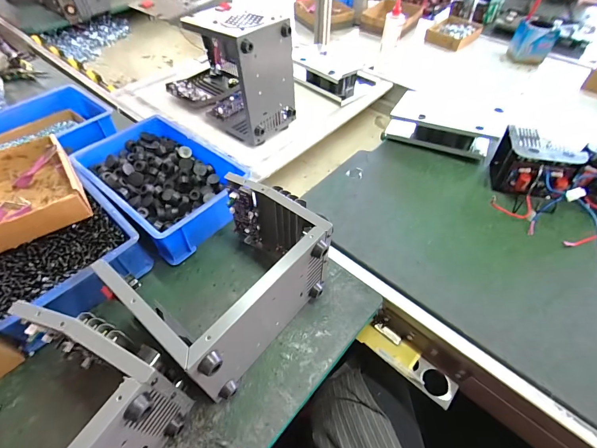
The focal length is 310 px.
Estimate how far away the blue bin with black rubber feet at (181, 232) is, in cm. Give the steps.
Endpoints: (117, 131), (214, 234)
Actual span ≈ 27.2 cm
Apparent span = √((214 − 117)² + (234 − 131)²) = 141 px
Depth = focal length × actual span / apparent span = 310 × 27.2 / 141 = 59.8 cm
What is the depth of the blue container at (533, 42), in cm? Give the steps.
Endpoints: (545, 21), (521, 64)
Actual span ≈ 15.5 cm
Apparent span = √((545 − 521)² + (64 − 21)²) = 49 px
Depth = focal length × actual span / apparent span = 310 × 15.5 / 49 = 98.1 cm
